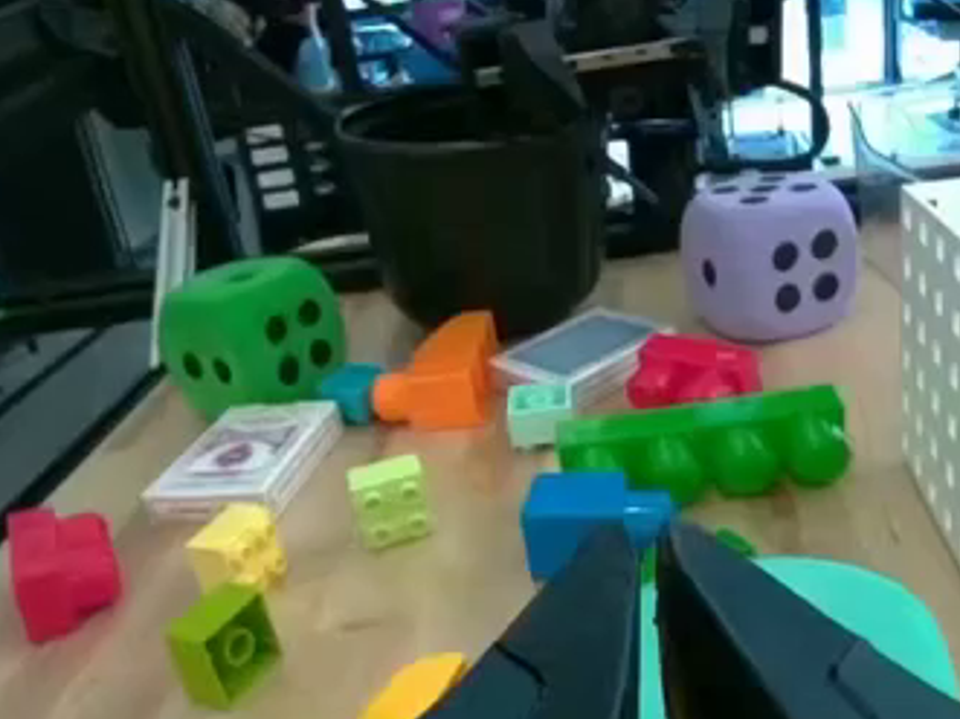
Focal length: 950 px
If the gripper were lined up over the purple die at (767,227) but meant to reach the small blue brick at (581,497), which way should it shift in the image, left or right? left
Would the purple die at (767,227) be cut away before the middle if you cropped the photo bit by bit from its right side? yes
If you rotated this photo by 180 degrees, would the purple die at (767,227) be the lower of the two, compared with the small blue brick at (581,497)? yes
If a horizontal line swept down the image from its top edge, which would it touch first, the small blue brick at (581,497) or the purple die at (767,227)? the purple die
